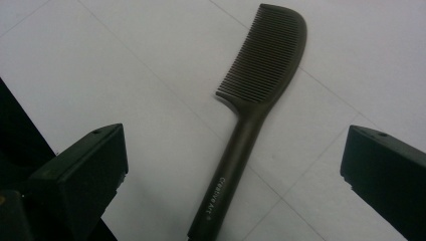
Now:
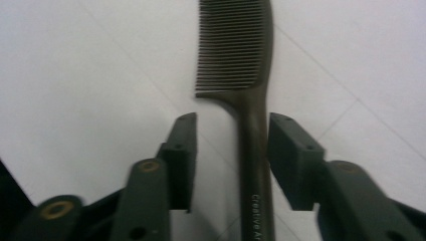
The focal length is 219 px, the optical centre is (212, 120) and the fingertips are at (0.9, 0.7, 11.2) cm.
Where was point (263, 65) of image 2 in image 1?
[276, 91]
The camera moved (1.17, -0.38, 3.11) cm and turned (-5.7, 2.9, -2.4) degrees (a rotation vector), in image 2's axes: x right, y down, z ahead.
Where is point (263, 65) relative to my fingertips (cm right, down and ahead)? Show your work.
In image 1: (276, 91)
Lens distortion: small
With the camera's turn undone = (276, 91) rotated by (5.7, -2.9, 2.4) degrees = (267, 72)
Parallax in y = 72 - 65 = 7 px, too small to triangulate
Depth by eye ~ 14.4 cm
Right of the camera = (x - centre x) * depth / focal length = (263 - 212) * 14.4 / 219 = 3.4 cm
Down from the camera = (y - centre y) * depth / focal length = (65 - 120) * 14.4 / 219 = -3.6 cm
From the fingertips = (right, down, depth) - fingertips = (3.4, -3.6, 14.4) - (0.9, 0.7, 11.2) = (2.5, -4.3, 3.2) cm
Between the fingers? no
